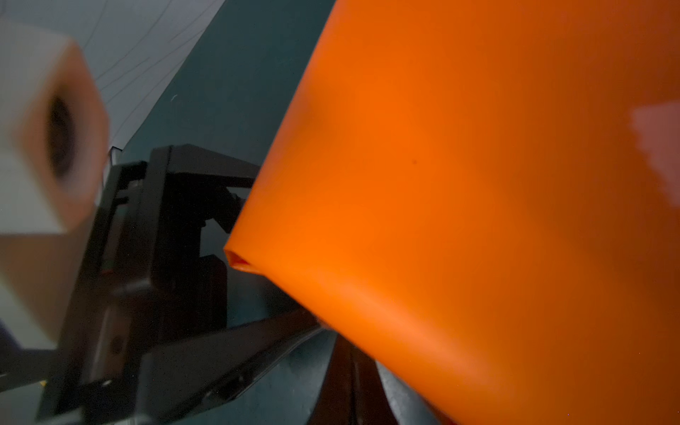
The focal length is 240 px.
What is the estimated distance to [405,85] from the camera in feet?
0.225

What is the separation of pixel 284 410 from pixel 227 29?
45.7cm

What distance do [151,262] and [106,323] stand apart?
0.073 ft

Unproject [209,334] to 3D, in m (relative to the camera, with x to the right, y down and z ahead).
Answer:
(-0.052, 0.045, 0.087)

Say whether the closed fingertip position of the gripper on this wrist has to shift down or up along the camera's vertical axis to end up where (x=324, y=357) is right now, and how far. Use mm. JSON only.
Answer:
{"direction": "down", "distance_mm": 35}

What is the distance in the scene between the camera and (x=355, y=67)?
0.078 m

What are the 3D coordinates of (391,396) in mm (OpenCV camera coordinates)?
(22, 92, 121)

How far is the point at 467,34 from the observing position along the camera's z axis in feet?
0.211

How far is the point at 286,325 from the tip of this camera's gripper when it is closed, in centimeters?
2.7

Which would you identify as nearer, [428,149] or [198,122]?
[428,149]

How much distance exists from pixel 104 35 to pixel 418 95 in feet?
1.768

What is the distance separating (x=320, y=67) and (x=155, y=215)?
9.0 centimetres

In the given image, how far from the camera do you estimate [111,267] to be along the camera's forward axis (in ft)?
0.303

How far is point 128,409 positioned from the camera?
0.078 metres

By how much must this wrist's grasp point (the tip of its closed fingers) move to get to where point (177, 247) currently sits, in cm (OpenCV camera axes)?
(-8.0, -3.1, 1.8)

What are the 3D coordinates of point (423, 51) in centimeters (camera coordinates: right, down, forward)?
(2.1, -4.1, 6.9)

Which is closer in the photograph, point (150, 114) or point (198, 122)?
point (198, 122)

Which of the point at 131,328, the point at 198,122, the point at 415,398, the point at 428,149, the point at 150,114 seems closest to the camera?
the point at 428,149

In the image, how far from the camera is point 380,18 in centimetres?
8.0

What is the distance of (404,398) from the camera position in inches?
4.66

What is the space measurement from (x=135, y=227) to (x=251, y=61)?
0.879 feet

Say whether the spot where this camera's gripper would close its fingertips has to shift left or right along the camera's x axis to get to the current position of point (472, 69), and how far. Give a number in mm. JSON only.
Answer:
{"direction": "right", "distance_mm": 33}

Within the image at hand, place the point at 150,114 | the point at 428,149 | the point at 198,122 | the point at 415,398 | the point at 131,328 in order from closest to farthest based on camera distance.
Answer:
the point at 428,149 < the point at 131,328 < the point at 415,398 < the point at 198,122 < the point at 150,114

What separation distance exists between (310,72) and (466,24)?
2.14 inches

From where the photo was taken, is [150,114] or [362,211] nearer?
[362,211]

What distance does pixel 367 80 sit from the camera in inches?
2.94

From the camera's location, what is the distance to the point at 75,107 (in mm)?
50
